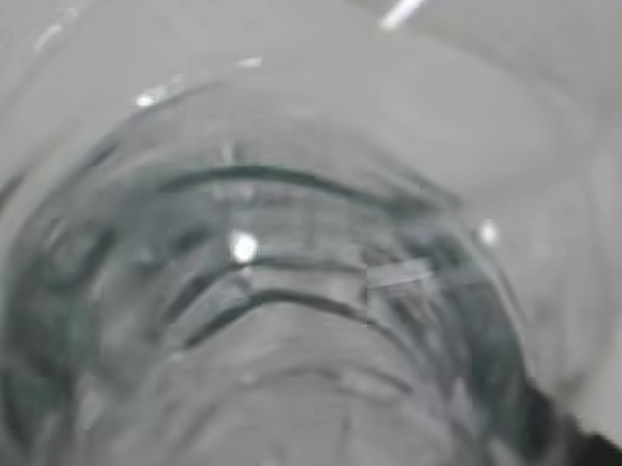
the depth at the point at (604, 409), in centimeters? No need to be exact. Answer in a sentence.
Looking through the camera, the point at (604, 409) is about 30 cm away.
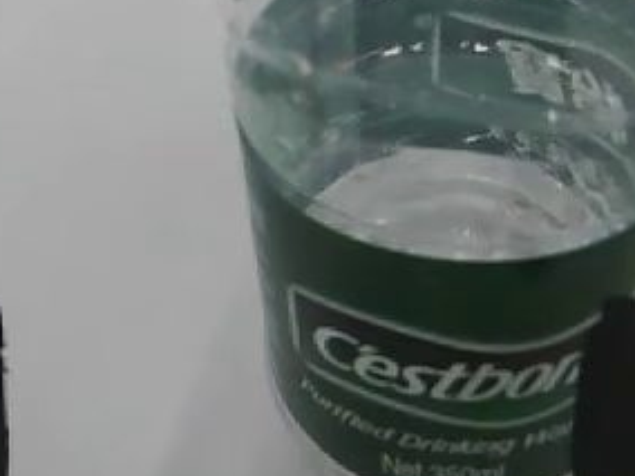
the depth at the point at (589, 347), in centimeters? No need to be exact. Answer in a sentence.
Looking through the camera, the point at (589, 347) is about 12 cm away.
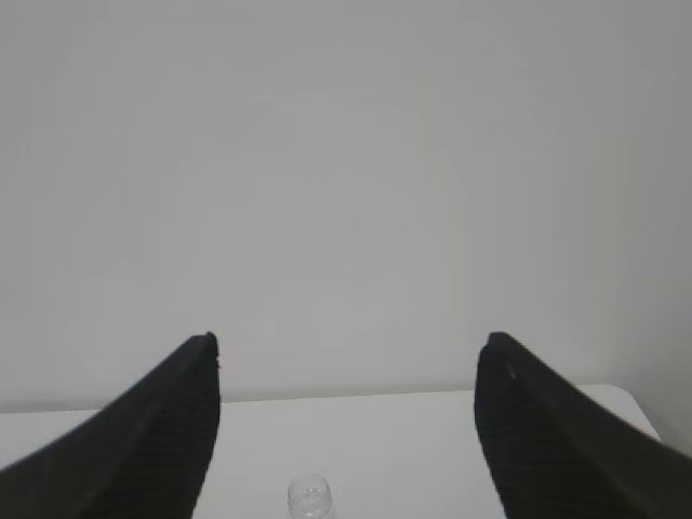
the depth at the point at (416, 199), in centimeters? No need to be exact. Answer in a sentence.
Looking through the camera, the point at (416, 199) is about 59 cm away.
